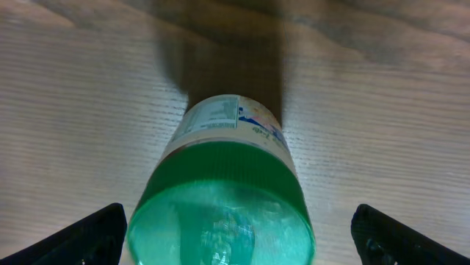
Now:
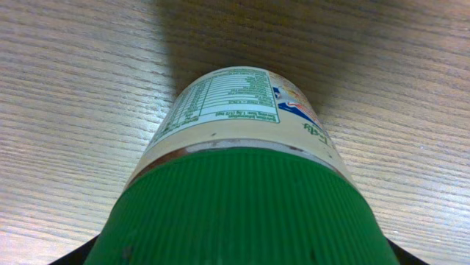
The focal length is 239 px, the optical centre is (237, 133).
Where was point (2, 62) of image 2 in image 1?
[51, 111]
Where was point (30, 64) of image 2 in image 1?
[68, 111]
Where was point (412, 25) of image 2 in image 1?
[319, 66]
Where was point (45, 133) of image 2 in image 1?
[77, 158]
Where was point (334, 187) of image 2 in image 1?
on the gripper
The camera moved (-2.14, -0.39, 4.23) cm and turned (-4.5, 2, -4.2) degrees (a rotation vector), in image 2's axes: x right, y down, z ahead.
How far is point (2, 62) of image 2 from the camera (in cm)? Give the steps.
Match in image 1: (51, 111)
Lens distortion: small
Corrected for the turn = (51, 111) rotated by (4.5, -2, 4.2) degrees = (38, 76)
Parallax in x = 38 - 2 = 36 px
Pixels from centre = 38 - 237 = -199 px
Depth = (focal length · move right - pixels from centre · move ahead) / parallax = (239 · (-2.14) - (-199) · 4.23) / 36 = (-511.46 - (-841.77)) / 36 = 330.31 / 36 = 9.2 cm
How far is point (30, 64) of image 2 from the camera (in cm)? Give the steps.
Match in image 1: (68, 111)
Lens distortion: small
Corrected for the turn = (68, 111) rotated by (4.5, -2, 4.2) degrees = (56, 78)
Parallax in x = 56 - 30 = 26 px
Pixels from centre = 56 - 237 = -181 px
Depth = (focal length · move right - pixels from centre · move ahead) / parallax = (239 · (-2.14) - (-181) · 4.23) / 26 = (-511.46 - (-765.63)) / 26 = 254.17 / 26 = 9.8 cm
